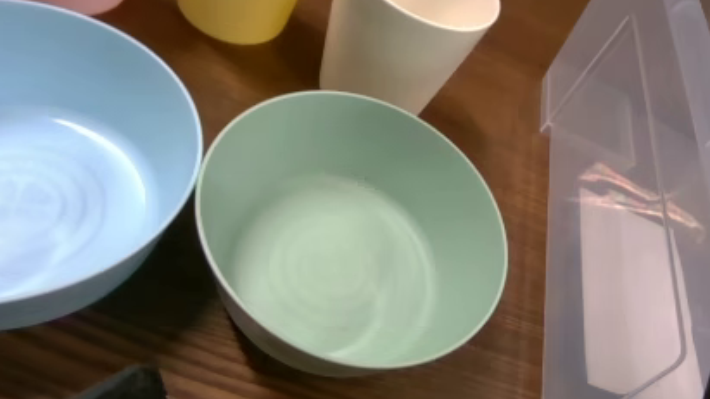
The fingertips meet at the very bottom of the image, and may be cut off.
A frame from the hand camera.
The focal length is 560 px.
Forward gap along the tool axis between gripper tips and the green bowl @ (353, 228)?
Answer:
Around 15.0 centimeters
What's the sideways correction so the jaws line up with the blue bowl @ (42, 126)?
Answer:
15.5 centimeters to the left
Left/right offset of the green bowl @ (353, 228) with respect to the end effector?
Answer:
3.8 centimeters to the left
Tell me whether the jaws would still fall short of the blue bowl @ (42, 126) once pushed 9 centimeters along their axis. True or false?
Answer:
True
